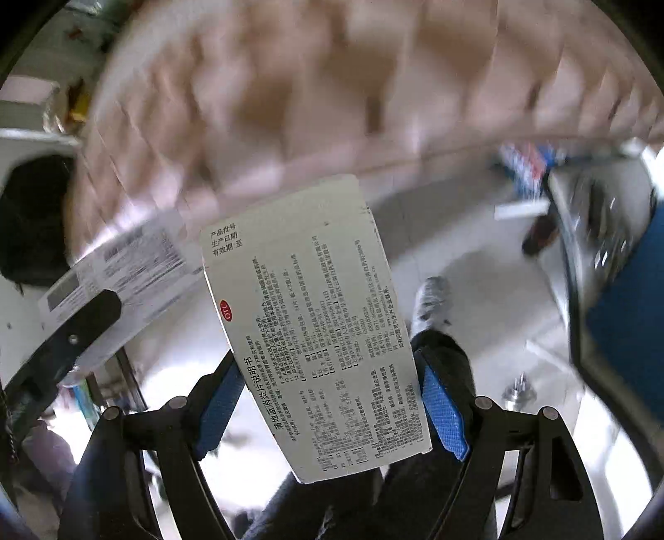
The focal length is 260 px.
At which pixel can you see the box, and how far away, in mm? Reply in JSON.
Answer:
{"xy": [316, 328], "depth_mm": 101}

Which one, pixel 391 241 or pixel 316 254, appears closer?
pixel 316 254

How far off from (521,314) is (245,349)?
35.27 inches

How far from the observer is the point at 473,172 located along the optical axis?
27.91 inches

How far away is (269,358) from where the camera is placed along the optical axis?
10.2cm

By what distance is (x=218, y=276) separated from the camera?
9.8 cm

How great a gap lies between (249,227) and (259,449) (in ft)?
4.441

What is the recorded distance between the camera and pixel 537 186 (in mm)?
535

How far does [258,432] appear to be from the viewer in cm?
107.2

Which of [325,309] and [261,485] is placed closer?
[325,309]

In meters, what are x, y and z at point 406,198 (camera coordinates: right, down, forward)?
(0.226, -0.266, 0.757)

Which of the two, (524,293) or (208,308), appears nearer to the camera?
(524,293)

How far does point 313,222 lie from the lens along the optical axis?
3.93 inches

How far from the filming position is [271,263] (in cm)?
9.9

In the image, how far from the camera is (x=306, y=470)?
105 mm

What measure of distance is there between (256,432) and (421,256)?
3.591 ft

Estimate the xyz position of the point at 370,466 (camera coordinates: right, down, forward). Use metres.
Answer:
(0.019, 0.095, 0.107)

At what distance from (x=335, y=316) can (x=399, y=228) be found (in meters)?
0.718
